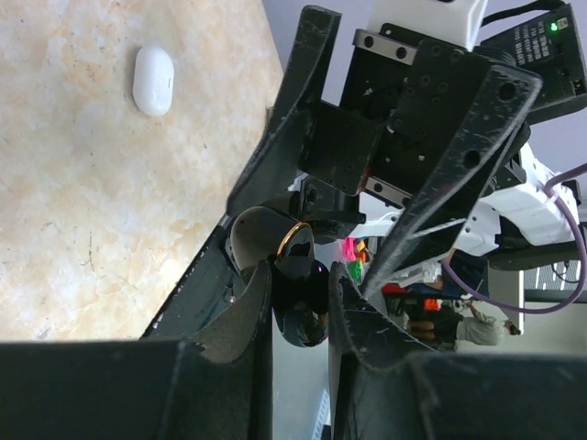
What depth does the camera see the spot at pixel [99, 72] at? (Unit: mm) 340 mm
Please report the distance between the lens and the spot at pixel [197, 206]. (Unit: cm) 45.8 cm
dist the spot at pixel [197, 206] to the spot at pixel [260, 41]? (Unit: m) 0.307 m
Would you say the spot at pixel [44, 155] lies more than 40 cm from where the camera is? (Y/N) N
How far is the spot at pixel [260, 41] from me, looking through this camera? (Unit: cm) 61.1 cm
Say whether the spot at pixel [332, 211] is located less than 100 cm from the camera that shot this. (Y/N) Y
